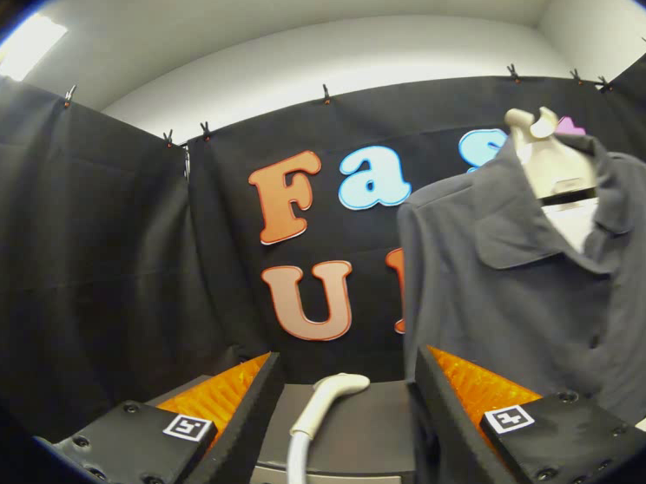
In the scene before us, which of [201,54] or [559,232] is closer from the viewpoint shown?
[559,232]

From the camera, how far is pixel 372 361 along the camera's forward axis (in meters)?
0.889

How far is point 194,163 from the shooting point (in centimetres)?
118.2

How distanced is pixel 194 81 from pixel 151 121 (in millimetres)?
382

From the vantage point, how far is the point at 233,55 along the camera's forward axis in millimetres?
1310

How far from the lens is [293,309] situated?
98.6cm

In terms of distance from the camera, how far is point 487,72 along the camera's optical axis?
89.0 centimetres

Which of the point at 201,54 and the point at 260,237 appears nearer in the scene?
the point at 260,237

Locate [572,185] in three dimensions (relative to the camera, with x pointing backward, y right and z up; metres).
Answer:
(-0.244, 0.306, 0.080)

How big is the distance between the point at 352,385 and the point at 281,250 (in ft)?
2.109

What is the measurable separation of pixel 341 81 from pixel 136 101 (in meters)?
1.583

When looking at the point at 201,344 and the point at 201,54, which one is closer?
the point at 201,344

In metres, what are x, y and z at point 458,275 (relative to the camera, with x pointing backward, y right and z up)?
(-0.274, 0.141, -0.041)

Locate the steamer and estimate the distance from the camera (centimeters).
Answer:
(319,412), 38.5 centimeters

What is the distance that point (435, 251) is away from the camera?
296 millimetres

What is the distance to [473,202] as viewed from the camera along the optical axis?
29.1 cm

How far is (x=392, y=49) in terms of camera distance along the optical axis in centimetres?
104.2

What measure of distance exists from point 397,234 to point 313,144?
518 millimetres
